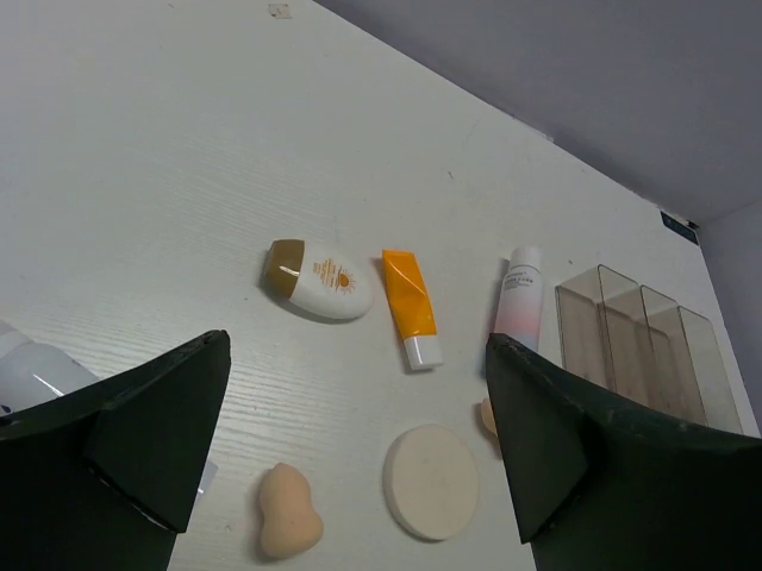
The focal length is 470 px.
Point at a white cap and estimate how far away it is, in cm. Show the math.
Pixel: (424, 351)
Endpoints: (420, 336), (428, 368)
Size in the image = √((428 - 420)² + (368 - 336)²) = 33 px
Physical size ≈ 2.9 cm
Depth = focal length × physical size / size in the image = 470 × 2.9 / 33 = 41.3 cm
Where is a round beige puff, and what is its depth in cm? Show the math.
Pixel: (430, 469)
Endpoints: (431, 425), (431, 539)
Size in the image = 539 - 425 = 114 px
Physical size ≈ 8.7 cm
Depth = focal length × physical size / size in the image = 470 × 8.7 / 114 = 35.9 cm
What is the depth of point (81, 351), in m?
0.30
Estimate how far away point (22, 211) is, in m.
0.31
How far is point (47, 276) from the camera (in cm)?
30.4
